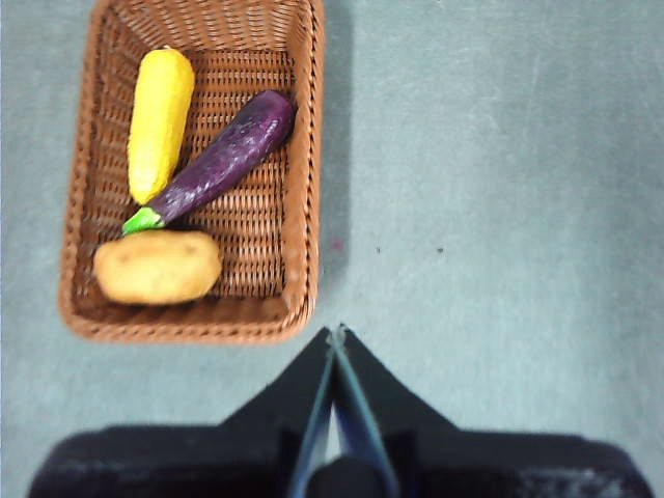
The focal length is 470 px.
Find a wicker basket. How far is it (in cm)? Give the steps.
Location: (296, 156)
Endpoints: (71, 167), (318, 173)
Size in pixels = sqrt((318 - 71)^2 + (173 - 167)^2) = 247 px
Real size: about 18.8 cm
Distance = focal length * real size / size in pixels = 470 * 18.8 / 247 = 35.8 cm
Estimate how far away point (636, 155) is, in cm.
40.8
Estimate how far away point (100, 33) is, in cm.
37.2
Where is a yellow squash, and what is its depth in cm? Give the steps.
Location: (161, 123)
Endpoints: (140, 205), (172, 49)
Size in pixels = sqrt((172 - 140)^2 + (205 - 49)^2) = 159 px
Real size: about 13.0 cm
Distance = focal length * real size / size in pixels = 470 * 13.0 / 159 = 38.4 cm
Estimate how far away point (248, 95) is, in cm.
42.3
